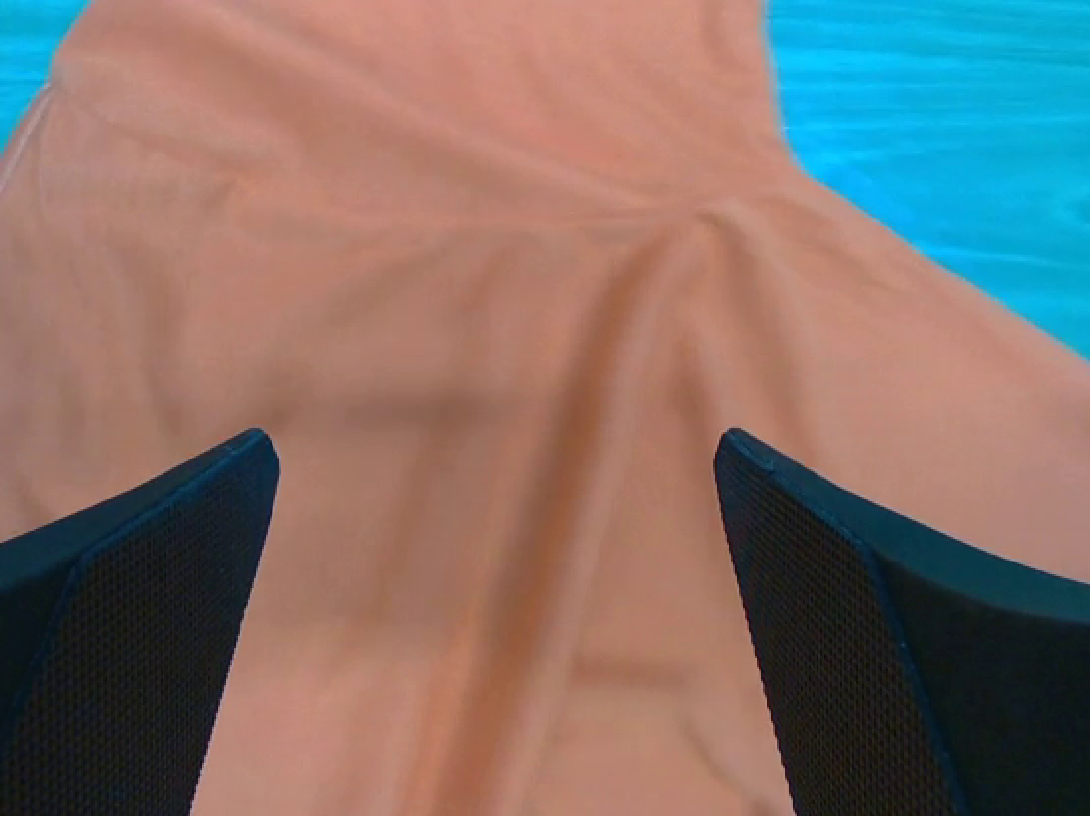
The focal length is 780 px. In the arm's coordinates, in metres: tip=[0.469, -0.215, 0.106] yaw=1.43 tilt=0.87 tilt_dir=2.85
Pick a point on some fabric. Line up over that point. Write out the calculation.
Fabric: pixel (450, 212)
Going straight down, the gripper lands at: (452, 409)
Error right in the image ≈ 0.000 m
Error up in the image ≈ 0.059 m
Image right, in the arm's axes = (cos(yaw), sin(yaw)) = (cos(1.43), sin(1.43)) = (0.140, 0.990)
Image up, in the arm's axes = (-sin(yaw), cos(yaw)) = (-0.990, 0.140)
Move = error right * image right + error up * image up = 0.000 * (0.140, 0.990) + 0.059 * (-0.990, 0.140) = (-0.058, 0.008) m
Goal = tip + move = (0.469, -0.215) + (-0.058, 0.008) = (0.411, -0.207) m
Length of the move = sqrt((-0.058)^2 + 0.008^2) = 0.059 m
Lined up before moving (within 0.02 m)? 0.059 >= 0.02, so no
